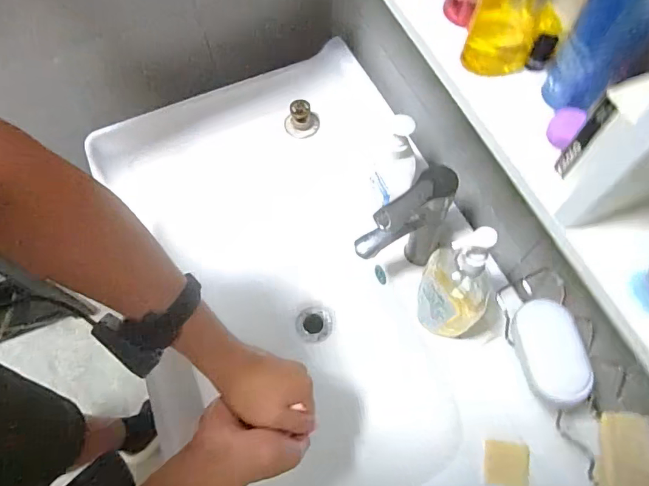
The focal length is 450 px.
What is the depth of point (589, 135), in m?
0.257
